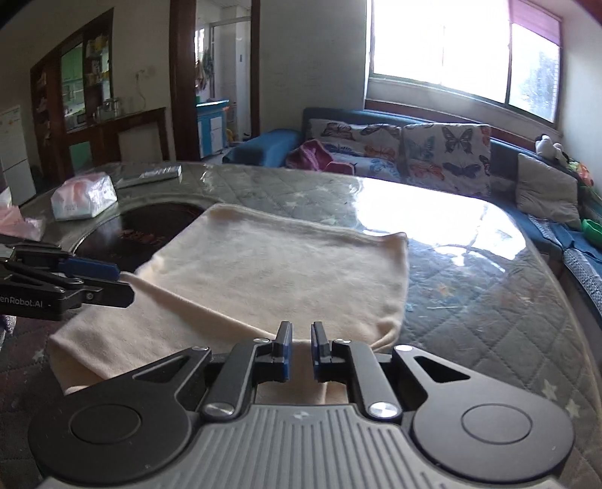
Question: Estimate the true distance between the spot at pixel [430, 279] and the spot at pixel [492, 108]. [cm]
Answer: 262.1

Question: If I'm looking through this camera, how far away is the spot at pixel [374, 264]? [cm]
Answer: 28.9

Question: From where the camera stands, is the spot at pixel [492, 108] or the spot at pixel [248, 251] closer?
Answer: spot at pixel [248, 251]

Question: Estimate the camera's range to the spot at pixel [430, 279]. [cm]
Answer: 28.1

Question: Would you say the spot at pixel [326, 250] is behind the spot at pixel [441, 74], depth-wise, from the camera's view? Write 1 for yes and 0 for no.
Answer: 0

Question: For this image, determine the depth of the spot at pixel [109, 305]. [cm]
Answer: 16.8

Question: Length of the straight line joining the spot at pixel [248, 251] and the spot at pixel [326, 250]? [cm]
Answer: 8.6

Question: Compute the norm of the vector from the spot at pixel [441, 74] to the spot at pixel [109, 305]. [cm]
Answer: 286.4

